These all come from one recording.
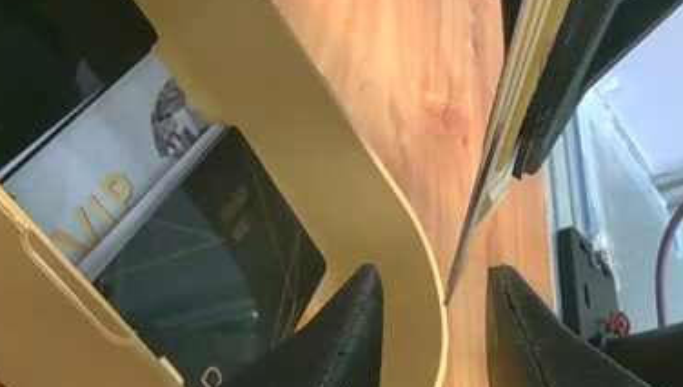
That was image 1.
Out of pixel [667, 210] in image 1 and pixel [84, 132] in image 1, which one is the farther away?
pixel [667, 210] in image 1
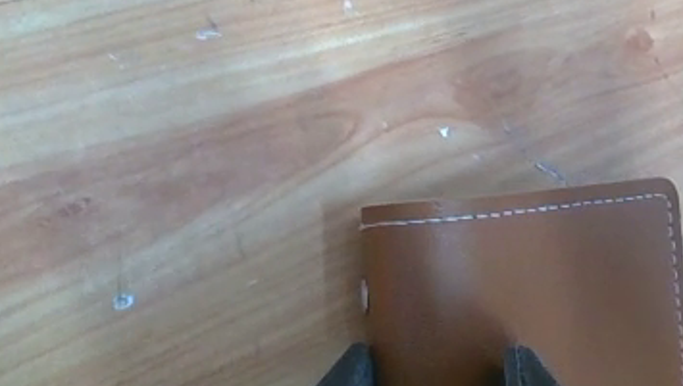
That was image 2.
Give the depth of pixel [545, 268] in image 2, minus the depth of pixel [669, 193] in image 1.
-0.578 m
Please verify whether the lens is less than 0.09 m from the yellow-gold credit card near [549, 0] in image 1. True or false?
false
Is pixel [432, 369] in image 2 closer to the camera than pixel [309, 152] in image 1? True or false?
true
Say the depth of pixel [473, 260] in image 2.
0.144 m
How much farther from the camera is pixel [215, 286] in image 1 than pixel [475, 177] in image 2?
0.036 m
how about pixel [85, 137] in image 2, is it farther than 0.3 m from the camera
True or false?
false
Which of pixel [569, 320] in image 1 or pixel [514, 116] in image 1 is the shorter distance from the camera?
pixel [514, 116] in image 1
